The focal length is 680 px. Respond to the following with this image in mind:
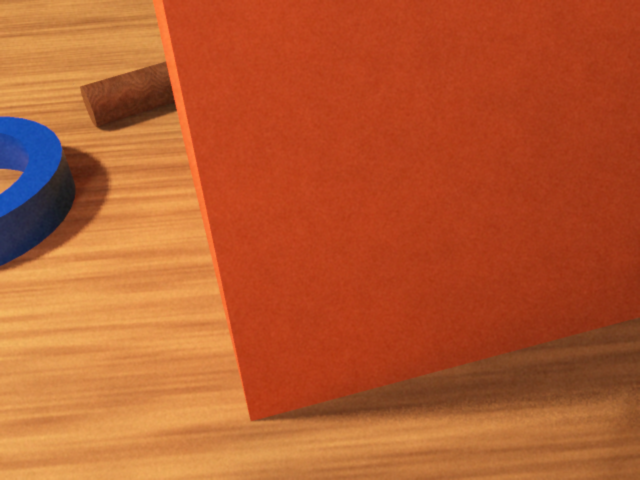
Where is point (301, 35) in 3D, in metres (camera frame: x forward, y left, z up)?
(0.158, 0.004, 0.047)

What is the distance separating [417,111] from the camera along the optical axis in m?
0.18

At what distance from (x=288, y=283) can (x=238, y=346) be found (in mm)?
29

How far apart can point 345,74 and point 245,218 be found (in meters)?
0.05

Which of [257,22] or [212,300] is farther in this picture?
[212,300]

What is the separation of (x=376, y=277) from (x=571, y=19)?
0.09 meters

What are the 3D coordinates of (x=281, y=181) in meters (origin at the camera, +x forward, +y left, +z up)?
(0.182, 0.010, 0.016)

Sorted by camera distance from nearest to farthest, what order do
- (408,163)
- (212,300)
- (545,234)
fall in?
(408,163) < (545,234) < (212,300)

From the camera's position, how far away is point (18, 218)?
12.29 inches

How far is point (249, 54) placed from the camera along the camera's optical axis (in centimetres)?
15.7

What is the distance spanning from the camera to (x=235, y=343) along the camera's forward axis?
216mm

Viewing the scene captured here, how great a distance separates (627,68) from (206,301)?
0.602 ft

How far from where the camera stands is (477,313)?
0.24 meters

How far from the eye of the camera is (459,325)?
24.2 cm

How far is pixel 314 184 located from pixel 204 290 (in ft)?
0.41

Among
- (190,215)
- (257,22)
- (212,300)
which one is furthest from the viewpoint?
(190,215)

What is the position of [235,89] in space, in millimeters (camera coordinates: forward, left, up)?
(162, 20, 36)

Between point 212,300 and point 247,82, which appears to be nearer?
point 247,82

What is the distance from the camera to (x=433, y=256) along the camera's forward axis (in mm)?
216

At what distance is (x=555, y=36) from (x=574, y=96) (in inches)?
0.85

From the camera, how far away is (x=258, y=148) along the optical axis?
6.84 inches

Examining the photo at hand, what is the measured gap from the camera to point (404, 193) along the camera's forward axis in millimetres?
196

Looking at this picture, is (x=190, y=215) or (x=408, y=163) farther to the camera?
(x=190, y=215)
